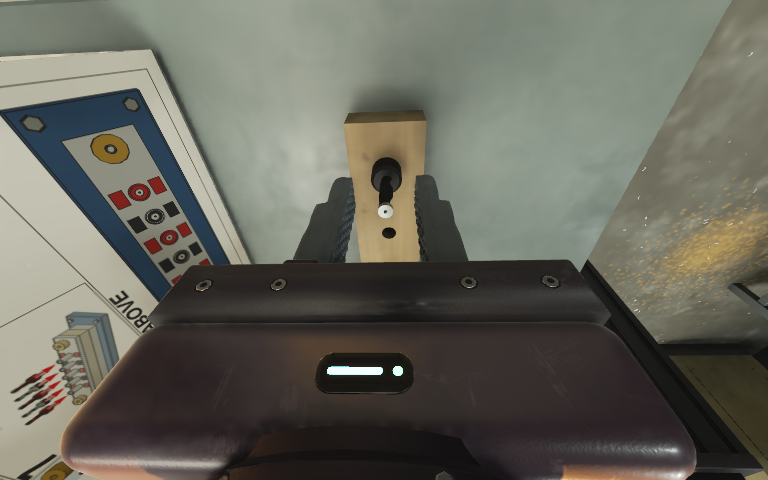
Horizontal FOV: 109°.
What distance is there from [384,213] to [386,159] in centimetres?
4.7

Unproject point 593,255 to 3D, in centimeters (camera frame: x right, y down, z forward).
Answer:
(101.5, 7.5, 133.1)

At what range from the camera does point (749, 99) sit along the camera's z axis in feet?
2.967

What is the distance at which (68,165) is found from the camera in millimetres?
147

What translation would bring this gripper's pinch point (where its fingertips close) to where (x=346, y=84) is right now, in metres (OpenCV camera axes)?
(-0.024, -0.071, 0.014)

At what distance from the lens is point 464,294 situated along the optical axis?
0.225ft

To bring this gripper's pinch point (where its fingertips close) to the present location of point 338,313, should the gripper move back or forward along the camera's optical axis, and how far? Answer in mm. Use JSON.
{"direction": "back", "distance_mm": 96}

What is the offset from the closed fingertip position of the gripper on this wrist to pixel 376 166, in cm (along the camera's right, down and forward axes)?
(-0.5, -1.7, 1.0)

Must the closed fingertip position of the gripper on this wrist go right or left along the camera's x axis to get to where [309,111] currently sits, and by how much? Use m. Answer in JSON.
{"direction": "left", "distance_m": 0.051}

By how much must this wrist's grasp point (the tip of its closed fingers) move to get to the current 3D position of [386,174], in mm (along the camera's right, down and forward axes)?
(1, -12, 7)

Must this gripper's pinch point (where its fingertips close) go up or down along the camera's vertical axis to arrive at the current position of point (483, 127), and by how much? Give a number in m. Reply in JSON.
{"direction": "up", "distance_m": 0.050}

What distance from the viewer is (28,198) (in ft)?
0.455

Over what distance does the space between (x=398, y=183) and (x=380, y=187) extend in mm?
17

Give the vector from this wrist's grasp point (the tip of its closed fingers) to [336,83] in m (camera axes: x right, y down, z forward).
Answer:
(-0.031, -0.072, 0.014)

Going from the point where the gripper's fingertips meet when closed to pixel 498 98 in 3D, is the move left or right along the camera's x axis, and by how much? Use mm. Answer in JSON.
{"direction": "right", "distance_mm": 74}

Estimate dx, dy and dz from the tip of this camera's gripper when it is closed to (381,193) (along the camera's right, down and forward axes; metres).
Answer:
(-0.002, 0.002, -0.005)

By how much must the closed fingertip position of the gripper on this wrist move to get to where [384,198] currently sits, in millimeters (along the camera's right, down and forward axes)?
(0, 6, -15)

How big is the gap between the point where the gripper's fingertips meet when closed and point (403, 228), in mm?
57

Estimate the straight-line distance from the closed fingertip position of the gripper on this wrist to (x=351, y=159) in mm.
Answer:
37
